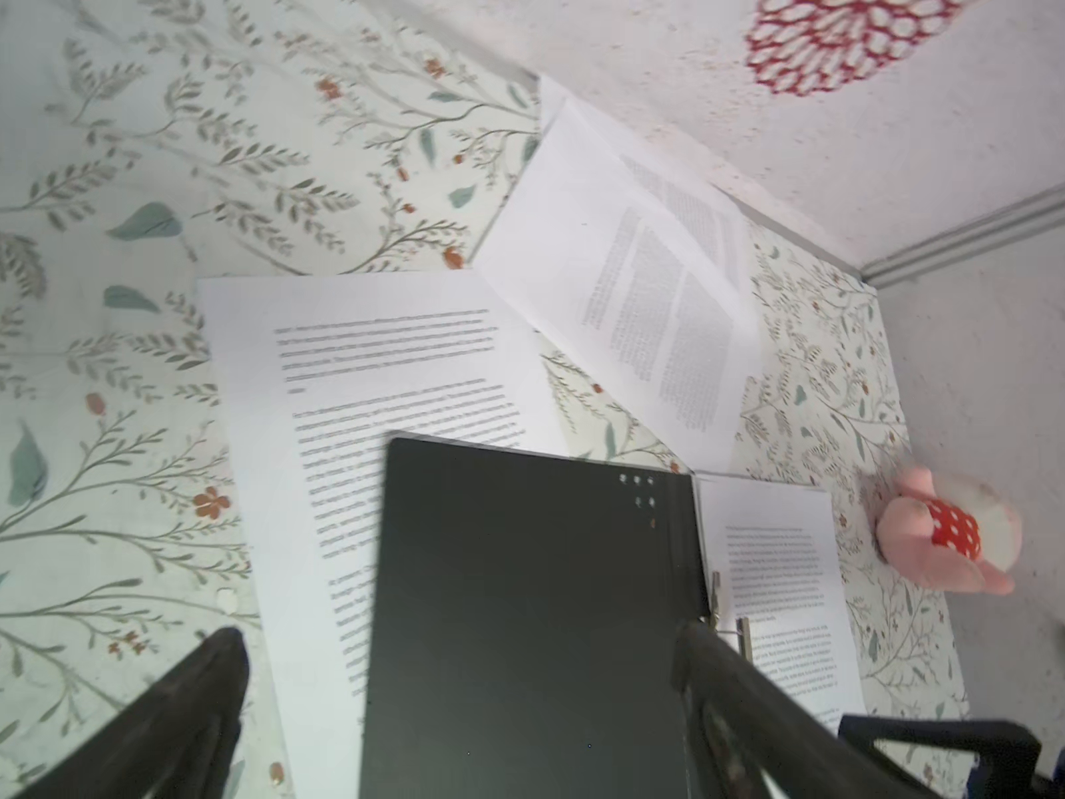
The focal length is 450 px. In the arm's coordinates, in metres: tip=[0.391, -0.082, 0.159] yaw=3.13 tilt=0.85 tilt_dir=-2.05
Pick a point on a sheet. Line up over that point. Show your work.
Sheet: pixel (587, 256)
Going straight down, the gripper lands at: (325, 583)
Error right in the image ≈ 0.194 m
Error up in the image ≈ 0.227 m
Image right, in the arm's axes = (cos(yaw), sin(yaw)) = (cos(3.13), sin(3.13)) = (-1.000, 0.012)
Image up, in the arm's axes = (-sin(yaw), cos(yaw)) = (-0.012, -1.000)
Move = error right * image right + error up * image up = 0.194 * (-1.000, 0.012) + 0.227 * (-0.012, -1.000) = (-0.197, -0.225) m
Target = tip + move = (0.391, -0.082) + (-0.197, -0.225) = (0.194, -0.307) m
Length of the move = sqrt((-0.197)^2 + (-0.225)^2) = 0.299 m
Lined up before the move (within 0.02 m)? 0.299 >= 0.02, so no
